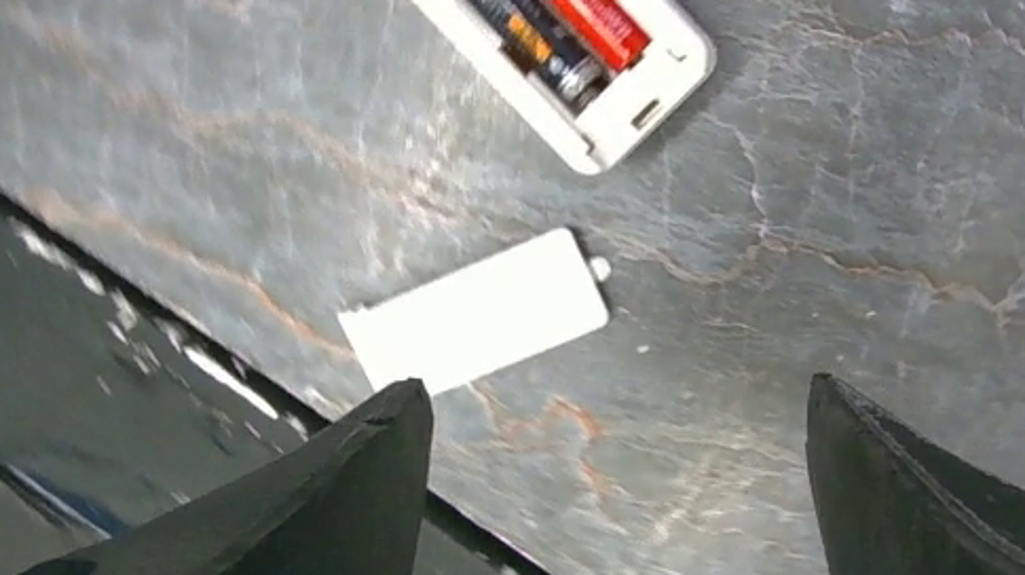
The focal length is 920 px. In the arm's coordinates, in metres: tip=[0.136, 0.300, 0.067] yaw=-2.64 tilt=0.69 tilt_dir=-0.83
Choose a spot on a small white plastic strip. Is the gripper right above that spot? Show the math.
Small white plastic strip: pixel (514, 303)
Spot straight below the gripper: (668, 316)
Error right in the image ≈ -0.036 m
Error up in the image ≈ 0.001 m
Image right, in the arm's axes = (cos(yaw), sin(yaw)) = (cos(-2.64), sin(-2.64)) = (-0.877, -0.481)
Image up, in the arm's axes = (-sin(yaw), cos(yaw)) = (0.481, -0.877)
Move = error right × image right + error up × image up = -0.036 × (-0.877, -0.481) + 0.001 × (0.481, -0.877) = (0.032, 0.016) m
Goal = tip + move = (0.136, 0.300) + (0.032, 0.016) = (0.168, 0.316) m
Distance to move = √(0.032² + 0.016²) = 0.036 m
Lined up (within 0.02 m)? 0.036 ≥ 0.02, so no
